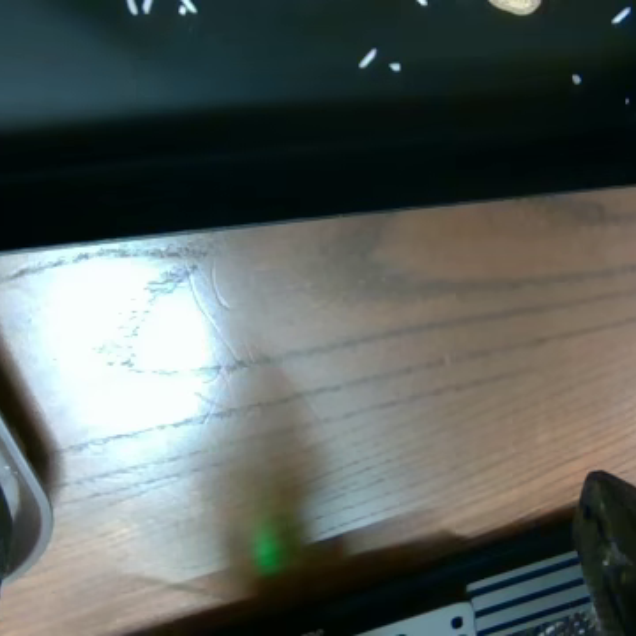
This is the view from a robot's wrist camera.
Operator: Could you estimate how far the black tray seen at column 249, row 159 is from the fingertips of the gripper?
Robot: about 126 mm
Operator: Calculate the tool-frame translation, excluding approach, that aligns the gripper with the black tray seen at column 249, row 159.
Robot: 11 mm left, then 40 mm up
